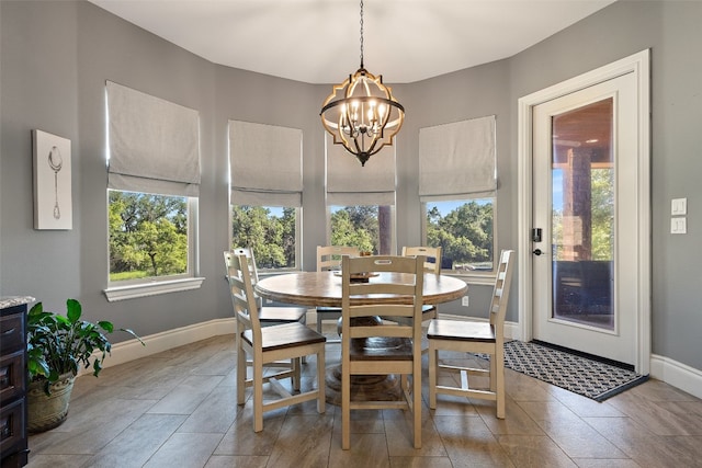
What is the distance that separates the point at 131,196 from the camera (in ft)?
10.3

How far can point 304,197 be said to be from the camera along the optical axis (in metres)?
4.13

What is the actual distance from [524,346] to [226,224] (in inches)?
123

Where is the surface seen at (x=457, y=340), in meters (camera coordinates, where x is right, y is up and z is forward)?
(0.61, -0.60, 2.07)

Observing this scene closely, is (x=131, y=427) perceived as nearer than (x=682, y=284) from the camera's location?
Yes

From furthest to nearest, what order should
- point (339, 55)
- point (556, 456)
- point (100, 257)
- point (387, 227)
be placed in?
point (387, 227) → point (339, 55) → point (100, 257) → point (556, 456)

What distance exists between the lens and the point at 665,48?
2.50 meters

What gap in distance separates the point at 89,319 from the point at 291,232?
202 centimetres

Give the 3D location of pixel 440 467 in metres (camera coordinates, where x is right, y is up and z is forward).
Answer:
(0.40, -1.04, 1.63)

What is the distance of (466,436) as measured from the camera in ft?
6.14

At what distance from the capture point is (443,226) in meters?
4.07

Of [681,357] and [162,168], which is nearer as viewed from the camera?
[681,357]

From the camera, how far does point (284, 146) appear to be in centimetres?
403

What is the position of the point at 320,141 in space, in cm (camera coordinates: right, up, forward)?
(-35, 106, 418)

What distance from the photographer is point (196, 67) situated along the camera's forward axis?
3568 mm

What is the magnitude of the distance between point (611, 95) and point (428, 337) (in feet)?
8.04

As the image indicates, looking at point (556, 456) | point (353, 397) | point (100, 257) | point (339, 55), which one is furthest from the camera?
point (339, 55)

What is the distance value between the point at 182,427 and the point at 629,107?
3696 mm

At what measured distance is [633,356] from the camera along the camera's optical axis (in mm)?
2705

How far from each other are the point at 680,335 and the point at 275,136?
3.82 metres

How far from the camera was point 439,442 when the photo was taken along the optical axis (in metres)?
1.82

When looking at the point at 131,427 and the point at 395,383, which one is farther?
the point at 395,383

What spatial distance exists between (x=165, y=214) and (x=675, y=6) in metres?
4.23
